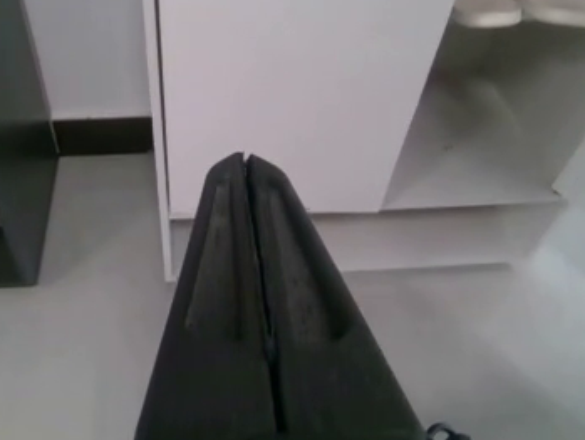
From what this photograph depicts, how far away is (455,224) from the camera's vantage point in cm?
88.3

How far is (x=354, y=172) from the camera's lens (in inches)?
26.59

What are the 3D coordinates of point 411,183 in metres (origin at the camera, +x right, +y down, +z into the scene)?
(0.154, -0.048, 0.767)

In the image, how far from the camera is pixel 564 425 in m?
0.75

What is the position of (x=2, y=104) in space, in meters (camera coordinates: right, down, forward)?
(-0.363, -0.144, 0.633)

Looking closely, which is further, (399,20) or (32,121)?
(32,121)

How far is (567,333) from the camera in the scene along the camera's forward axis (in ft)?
2.74

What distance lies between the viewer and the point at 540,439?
734 millimetres

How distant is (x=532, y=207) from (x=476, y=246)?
0.09 metres

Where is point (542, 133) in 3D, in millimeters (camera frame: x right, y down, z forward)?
(329, -117, 794)

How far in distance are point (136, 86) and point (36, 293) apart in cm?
36.4

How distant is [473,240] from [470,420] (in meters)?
0.27

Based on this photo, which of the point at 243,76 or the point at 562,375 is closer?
the point at 243,76

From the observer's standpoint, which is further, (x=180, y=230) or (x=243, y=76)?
(x=180, y=230)

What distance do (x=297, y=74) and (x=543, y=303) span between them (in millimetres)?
534

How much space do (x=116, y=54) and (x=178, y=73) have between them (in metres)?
0.34

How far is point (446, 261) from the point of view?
0.85 metres

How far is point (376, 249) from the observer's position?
83.9cm

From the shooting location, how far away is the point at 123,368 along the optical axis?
0.70m

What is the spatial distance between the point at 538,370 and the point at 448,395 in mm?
137

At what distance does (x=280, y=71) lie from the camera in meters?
0.55
